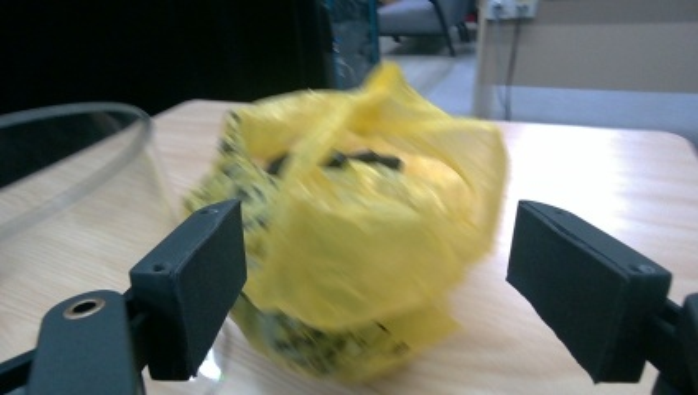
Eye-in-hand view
How do point x=598, y=74 and point x=124, y=181 compare, which is closer to the camera? Answer: point x=124, y=181
I need to know: is point x=573, y=132 over 30 in from the camera? Reply YES or NO. Answer: NO.
Distance of point x=502, y=43 from camera < 20 in? Reply YES or NO. Answer: NO.
